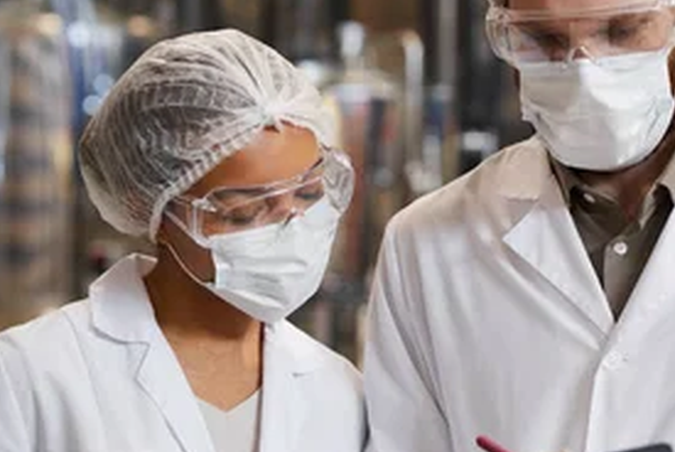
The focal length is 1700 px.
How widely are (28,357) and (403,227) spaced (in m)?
0.44

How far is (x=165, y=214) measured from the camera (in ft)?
5.55

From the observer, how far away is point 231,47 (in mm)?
1692

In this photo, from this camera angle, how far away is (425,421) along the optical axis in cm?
174

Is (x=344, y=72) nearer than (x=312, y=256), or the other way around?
(x=312, y=256)

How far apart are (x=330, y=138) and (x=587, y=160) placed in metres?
0.26

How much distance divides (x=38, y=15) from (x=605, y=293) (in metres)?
5.24

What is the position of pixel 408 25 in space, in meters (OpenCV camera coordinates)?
(0.25, -0.70, 6.00)

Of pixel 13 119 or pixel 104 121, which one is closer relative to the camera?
pixel 104 121

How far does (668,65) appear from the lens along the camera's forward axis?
1695 millimetres

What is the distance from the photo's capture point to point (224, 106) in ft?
5.38

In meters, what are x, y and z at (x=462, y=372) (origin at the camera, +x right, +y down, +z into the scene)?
(0.13, 0.15, 1.71)

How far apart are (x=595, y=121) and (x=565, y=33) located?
0.09m

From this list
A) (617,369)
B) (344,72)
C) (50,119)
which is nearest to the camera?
(617,369)

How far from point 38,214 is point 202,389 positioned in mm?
4746

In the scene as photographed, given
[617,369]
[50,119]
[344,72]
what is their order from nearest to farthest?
[617,369], [344,72], [50,119]

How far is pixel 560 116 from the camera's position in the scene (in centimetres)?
166

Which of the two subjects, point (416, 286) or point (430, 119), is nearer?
point (416, 286)

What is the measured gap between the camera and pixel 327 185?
1.70 metres

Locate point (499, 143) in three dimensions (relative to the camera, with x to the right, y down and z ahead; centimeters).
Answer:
(46, -23, 482)

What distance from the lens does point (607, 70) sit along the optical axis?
5.38ft

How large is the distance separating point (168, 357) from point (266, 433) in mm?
122

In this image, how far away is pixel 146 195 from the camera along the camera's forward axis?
1685 millimetres
